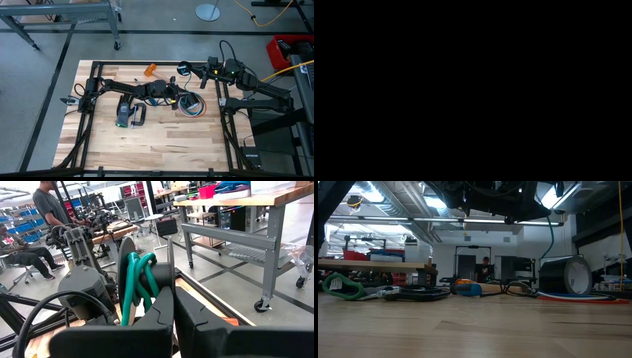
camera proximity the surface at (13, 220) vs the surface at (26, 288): The surface at (26, 288).
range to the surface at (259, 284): 1.77 m.
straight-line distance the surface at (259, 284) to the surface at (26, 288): 4.06 m.
